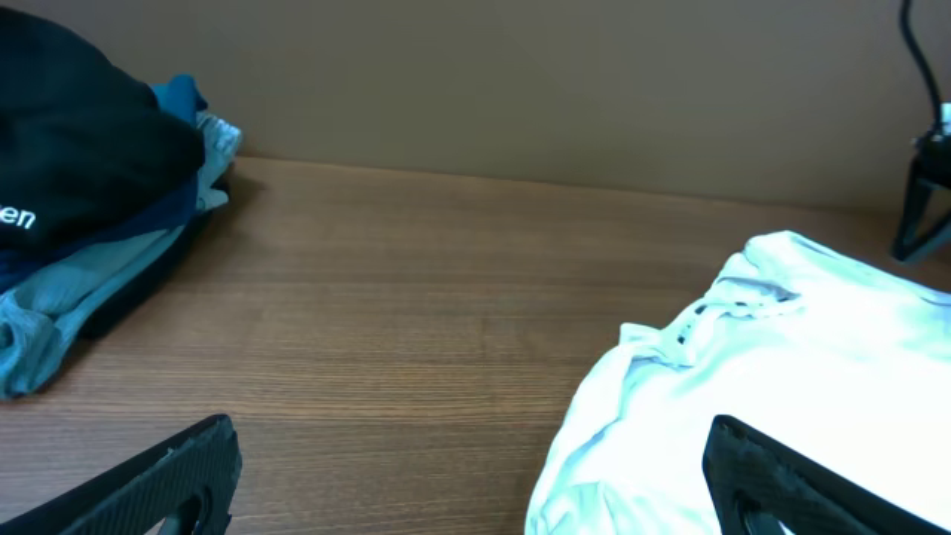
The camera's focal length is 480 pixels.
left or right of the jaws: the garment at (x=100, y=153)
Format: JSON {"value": "left"}
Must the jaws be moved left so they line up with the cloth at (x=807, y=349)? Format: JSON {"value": false}
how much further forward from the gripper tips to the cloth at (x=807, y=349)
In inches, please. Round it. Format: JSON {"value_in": 10}
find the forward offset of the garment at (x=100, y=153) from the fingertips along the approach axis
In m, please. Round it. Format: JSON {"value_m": 0.23}
